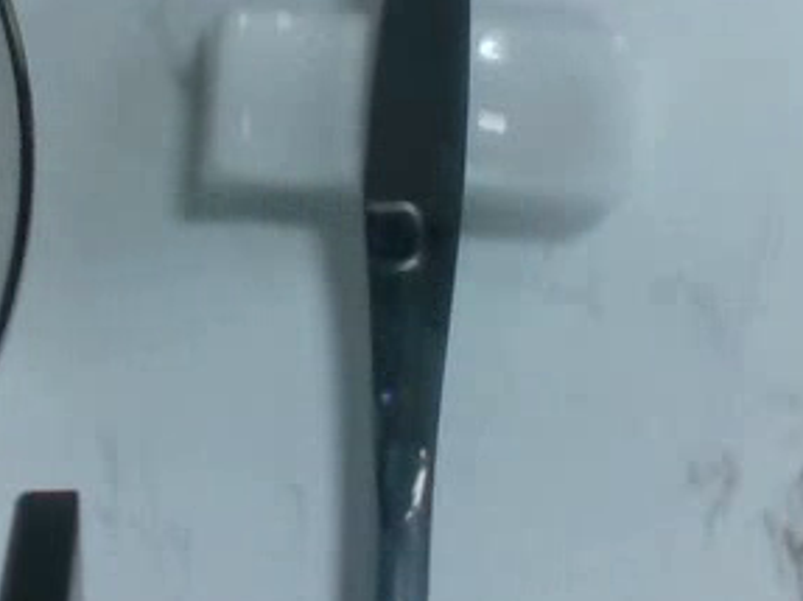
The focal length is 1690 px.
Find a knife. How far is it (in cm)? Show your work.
Location: (421, 48)
Opposite edges: (371, 282), (452, 287)
Apparent size = sqrt((452 - 371)**2 + (287 - 282)**2) = 81 px
Physical size ~ 1.4 cm
Depth = focal length * physical size / apparent size = 1690 * 1.4 / 81 = 29.2 cm
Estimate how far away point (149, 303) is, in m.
0.30
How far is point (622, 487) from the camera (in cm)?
29.9
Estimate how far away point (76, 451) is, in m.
0.30
